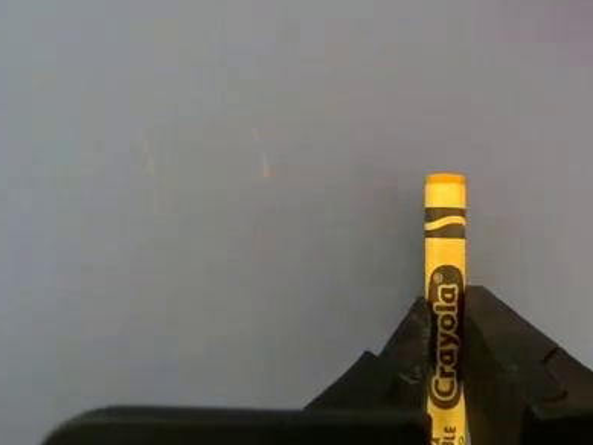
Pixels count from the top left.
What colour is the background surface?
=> Grey
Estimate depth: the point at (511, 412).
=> Approx. 2.2 inches
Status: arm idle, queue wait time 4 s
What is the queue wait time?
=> 4 s
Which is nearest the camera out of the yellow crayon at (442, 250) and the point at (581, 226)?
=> The yellow crayon at (442, 250)
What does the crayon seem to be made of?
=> It seems to be wax with a paper wrapper.
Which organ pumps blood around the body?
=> The heart
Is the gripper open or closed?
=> The gripper looks closed around the crayon.
